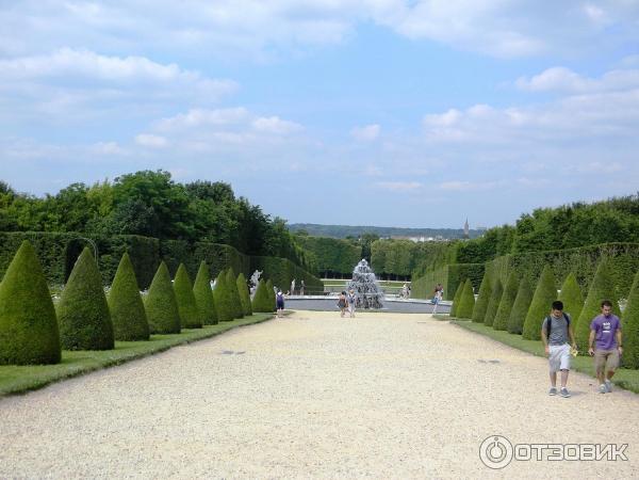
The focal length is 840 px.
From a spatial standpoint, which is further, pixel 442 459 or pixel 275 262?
pixel 275 262

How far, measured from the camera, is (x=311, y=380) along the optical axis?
14094 millimetres

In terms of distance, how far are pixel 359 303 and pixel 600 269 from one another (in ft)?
121

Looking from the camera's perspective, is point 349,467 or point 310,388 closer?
point 349,467

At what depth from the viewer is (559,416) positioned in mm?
10656

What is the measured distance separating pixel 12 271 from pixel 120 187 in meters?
53.1

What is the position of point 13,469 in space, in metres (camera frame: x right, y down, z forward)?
(-2.62, 1.96, 7.20)

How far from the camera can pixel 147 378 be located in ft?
45.2

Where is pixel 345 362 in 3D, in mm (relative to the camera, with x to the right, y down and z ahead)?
(541, 2529, 17484)

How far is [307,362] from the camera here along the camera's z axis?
677 inches

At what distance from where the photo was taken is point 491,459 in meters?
8.09

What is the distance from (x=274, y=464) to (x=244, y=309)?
28.5 meters

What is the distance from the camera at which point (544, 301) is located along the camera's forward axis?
907 inches

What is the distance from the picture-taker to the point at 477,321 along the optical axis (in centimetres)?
3416

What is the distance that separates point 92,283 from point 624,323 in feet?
35.0

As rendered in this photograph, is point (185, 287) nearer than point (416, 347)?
No

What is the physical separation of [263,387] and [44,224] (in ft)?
174

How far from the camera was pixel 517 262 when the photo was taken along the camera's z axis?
53.0 m

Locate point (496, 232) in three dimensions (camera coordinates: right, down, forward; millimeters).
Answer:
(15669, -706, 74500)

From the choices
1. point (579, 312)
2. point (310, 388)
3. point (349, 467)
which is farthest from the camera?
point (579, 312)

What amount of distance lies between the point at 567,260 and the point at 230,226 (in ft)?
115

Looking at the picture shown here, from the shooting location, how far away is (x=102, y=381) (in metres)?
13.2

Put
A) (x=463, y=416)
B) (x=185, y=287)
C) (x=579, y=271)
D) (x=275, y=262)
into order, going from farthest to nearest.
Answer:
1. (x=275, y=262)
2. (x=579, y=271)
3. (x=185, y=287)
4. (x=463, y=416)
